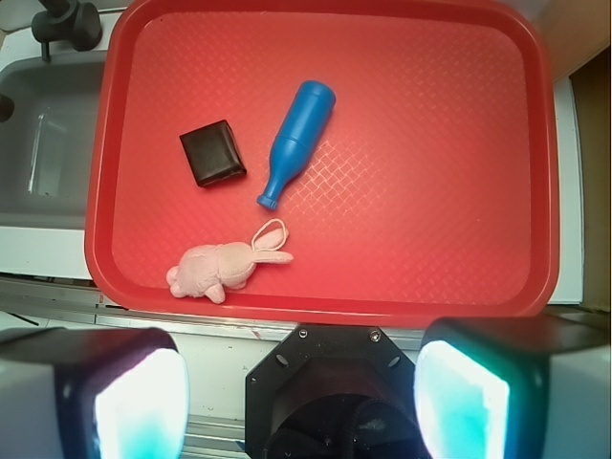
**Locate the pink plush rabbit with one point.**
220,268

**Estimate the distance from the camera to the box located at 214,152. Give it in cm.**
27.9 cm

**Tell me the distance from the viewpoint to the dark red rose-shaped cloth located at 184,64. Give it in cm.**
Not in this picture

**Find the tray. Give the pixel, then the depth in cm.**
535,144, 28.5 cm

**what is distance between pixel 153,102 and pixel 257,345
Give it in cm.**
25.2 cm

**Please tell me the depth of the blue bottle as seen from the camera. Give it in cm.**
27.0 cm

